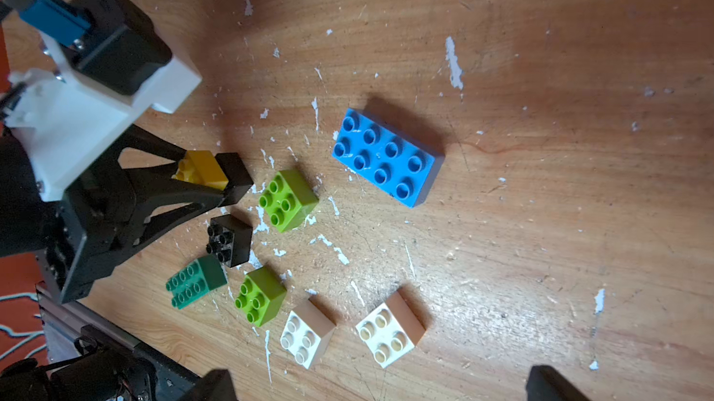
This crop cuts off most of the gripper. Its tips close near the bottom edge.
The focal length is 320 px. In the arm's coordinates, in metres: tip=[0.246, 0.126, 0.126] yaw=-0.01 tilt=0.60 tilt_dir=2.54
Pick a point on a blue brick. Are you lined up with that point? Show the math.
Blue brick: at (384, 158)
Spot straight below the gripper: (475, 266)
Error right in the image ≈ -0.052 m
Error up in the image ≈ 0.059 m
Image right, in the arm's axes = (cos(yaw), sin(yaw)) = (cos(-0.01), sin(-0.01)) = (1.000, -0.010)
Image up, in the arm's axes = (-sin(yaw), cos(yaw)) = (0.010, 1.000)
Move = error right × image right + error up × image up = -0.052 × (1.000, -0.010) + 0.059 × (0.010, 1.000) = (-0.051, 0.060) m
New position = tip + move = (0.246, 0.126) + (-0.051, 0.060) = (0.195, 0.186) m
Length of the move = √((-0.051)² + 0.060²) = 0.079 m
Lined up (within 0.02 m)? 0.079 ≥ 0.02, so no
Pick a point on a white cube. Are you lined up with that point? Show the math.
White cube: at (391, 331)
Spot straight below the gripper: (475, 266)
Error right in the image ≈ -0.048 m
Error up in the image ≈ -0.042 m
Image right, in the arm's axes = (cos(yaw), sin(yaw)) = (cos(-0.01), sin(-0.01)) = (1.000, -0.010)
Image up, in the arm's axes = (-sin(yaw), cos(yaw)) = (0.010, 1.000)
Move = error right × image right + error up × image up = -0.048 × (1.000, -0.010) + (-0.042) × (0.010, 1.000) = (-0.048, -0.042) m
New position = tip + move = (0.246, 0.126) + (-0.048, -0.042) = (0.198, 0.084) m
Length of the move = √((-0.048)² + (-0.042)²) = 0.064 m
Lined up (within 0.02 m)? 0.064 ≥ 0.02, so no
